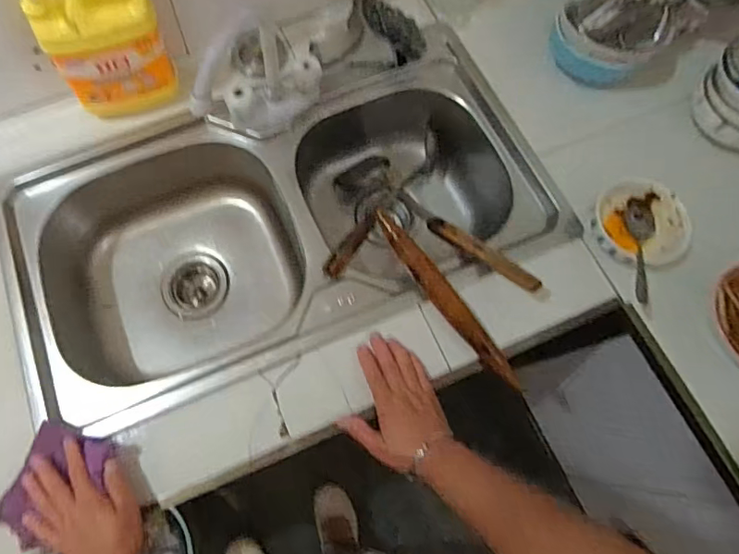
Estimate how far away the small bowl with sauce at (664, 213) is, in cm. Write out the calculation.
Edge pixels: (589, 226), (691, 225)
Real size ~ 13.1 cm
Size in pixels = sqrt((691 - 589)**2 + (226 - 225)**2) = 102 px
Focal length ~ 520 px
Distance from the camera = focal length * real size / size in pixels = 520 * 13.1 / 102 = 66.8 cm
